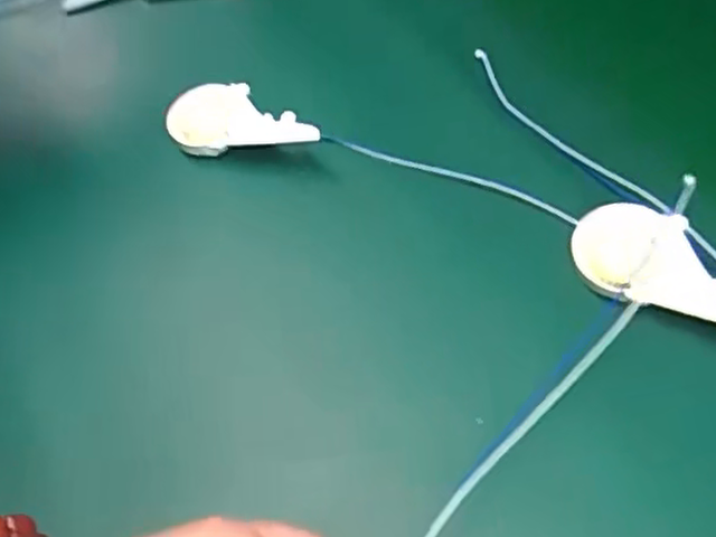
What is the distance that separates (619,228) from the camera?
36.5 centimetres

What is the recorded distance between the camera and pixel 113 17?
20.81 inches

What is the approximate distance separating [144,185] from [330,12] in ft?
0.569

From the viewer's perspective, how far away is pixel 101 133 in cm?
54.1

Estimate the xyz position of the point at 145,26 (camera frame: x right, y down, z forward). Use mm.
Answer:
(-146, -167, 531)

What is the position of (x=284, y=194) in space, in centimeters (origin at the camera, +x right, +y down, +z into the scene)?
(-4.8, -4.9, 50.9)

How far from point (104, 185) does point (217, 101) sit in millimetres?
145

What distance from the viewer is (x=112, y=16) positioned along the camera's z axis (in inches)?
20.80

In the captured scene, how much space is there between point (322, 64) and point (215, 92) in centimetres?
10.3

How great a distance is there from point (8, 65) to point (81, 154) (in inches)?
2.98

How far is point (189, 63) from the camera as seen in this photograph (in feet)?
1.743

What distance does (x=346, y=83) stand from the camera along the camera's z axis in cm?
51.0

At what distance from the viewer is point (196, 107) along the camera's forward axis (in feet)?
1.443

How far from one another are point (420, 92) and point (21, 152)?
10.78 inches

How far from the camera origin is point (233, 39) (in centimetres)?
52.9

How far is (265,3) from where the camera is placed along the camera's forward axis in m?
0.527

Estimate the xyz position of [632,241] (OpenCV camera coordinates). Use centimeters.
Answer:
(12.2, -1.3, 36.0)
